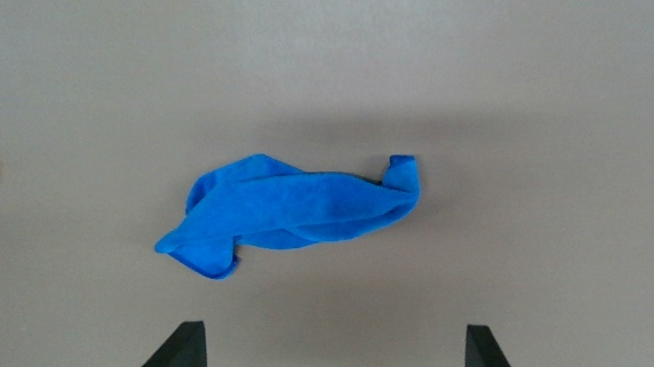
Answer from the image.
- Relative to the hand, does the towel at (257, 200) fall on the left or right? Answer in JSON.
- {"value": "left"}
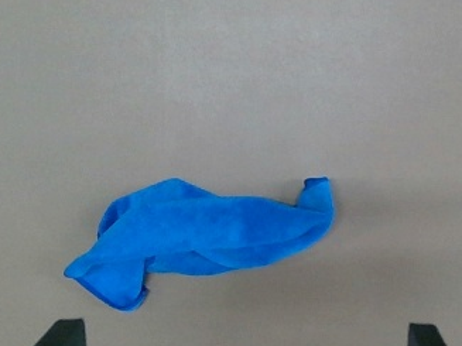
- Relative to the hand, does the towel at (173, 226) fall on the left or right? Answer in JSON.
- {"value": "left"}
